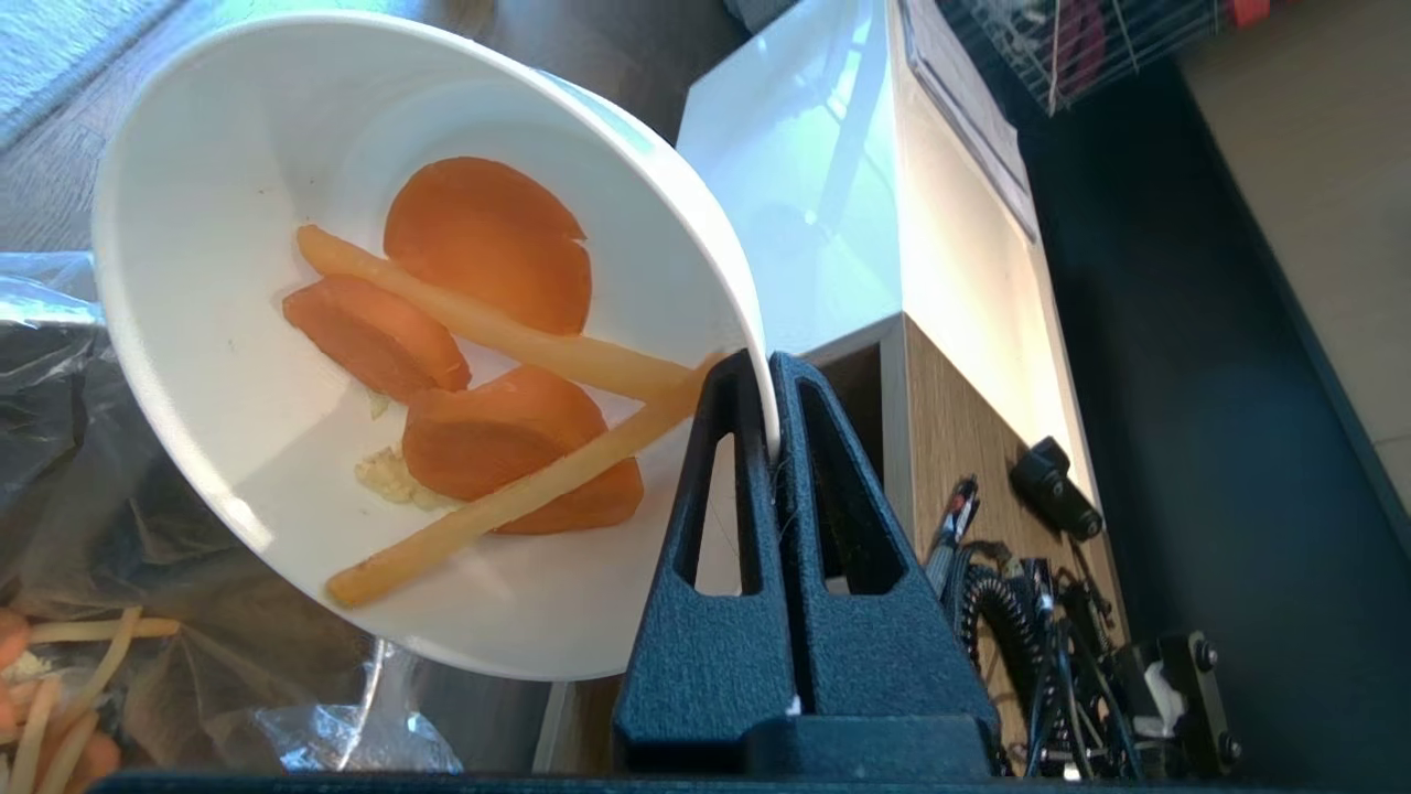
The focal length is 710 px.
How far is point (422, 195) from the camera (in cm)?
14.6
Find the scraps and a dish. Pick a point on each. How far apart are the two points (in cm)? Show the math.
Scraps: at (485, 248), depth ≈ 14.7 cm
Dish: at (209, 365), depth ≈ 13.9 cm
Difference across the image ≈ 5.8 cm
Depth difference = 14.7 - 13.9 = 0.8 cm
Distance = √(difference across the image² + depth difference²) = √(5.8² + 0.8²) = 5.9 cm
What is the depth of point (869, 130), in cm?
63.4
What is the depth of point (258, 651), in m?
0.28
